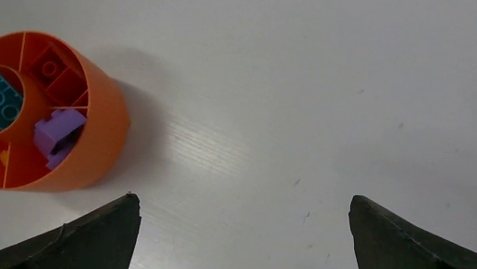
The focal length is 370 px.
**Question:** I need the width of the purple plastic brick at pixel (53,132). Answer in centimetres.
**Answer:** The purple plastic brick at pixel (53,132): about 2.4 centimetres.

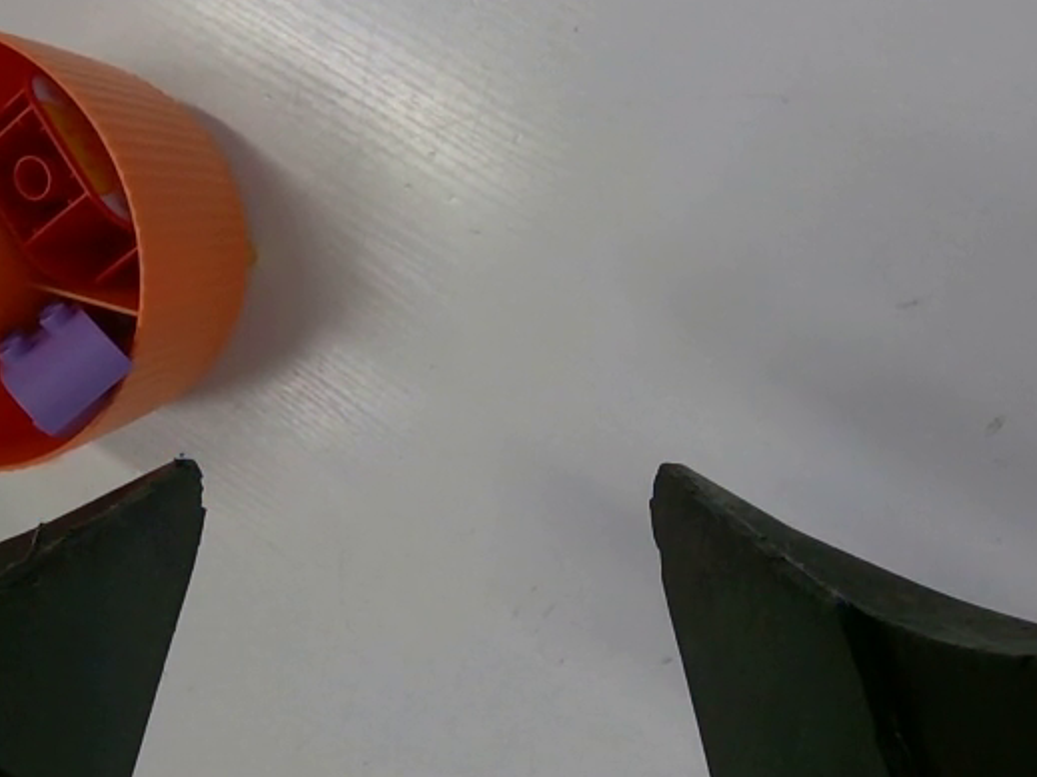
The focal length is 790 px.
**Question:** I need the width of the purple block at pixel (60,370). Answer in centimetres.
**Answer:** The purple block at pixel (60,370): about 3.2 centimetres.

